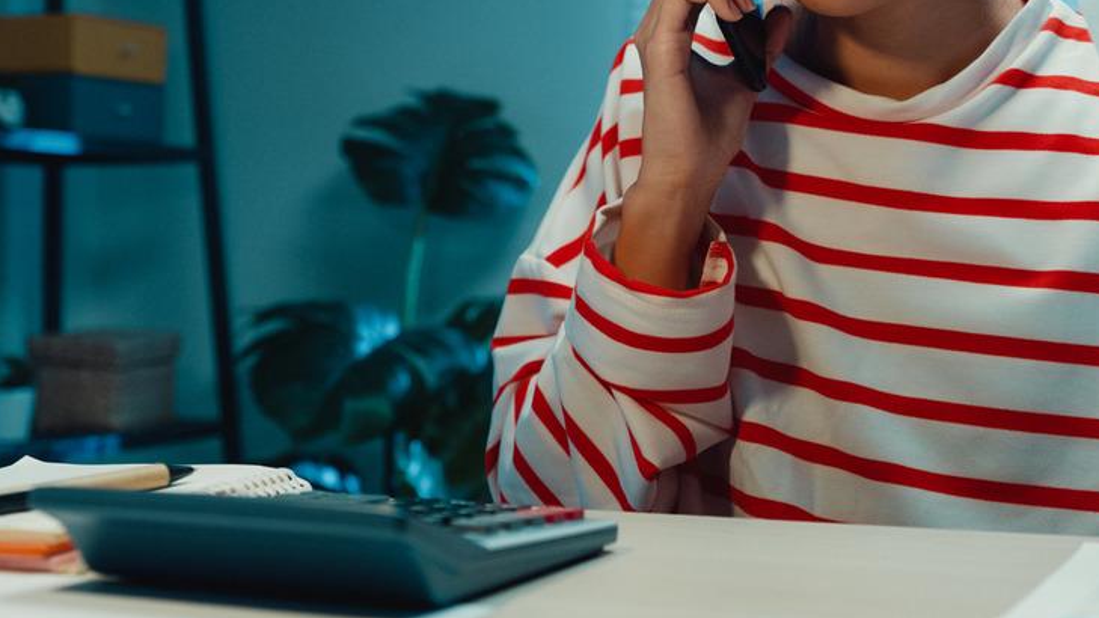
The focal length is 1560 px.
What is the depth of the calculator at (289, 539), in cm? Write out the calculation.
Endpoints: (31, 502), (617, 539)
True size ≈ 22.5 cm
Apparent size = √((617 − 31)² + (539 − 502)²) = 587 px
Distance = focal length × true size ÷ apparent size = 1560 × 22.5 ÷ 587 = 59.8 cm
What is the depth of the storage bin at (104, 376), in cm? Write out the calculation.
Endpoints: (33, 382), (177, 382)
True size ≈ 25.6 cm
Apparent size = 177 − 33 = 144 px
Distance = focal length × true size ÷ apparent size = 1560 × 25.6 ÷ 144 = 277.3 cm
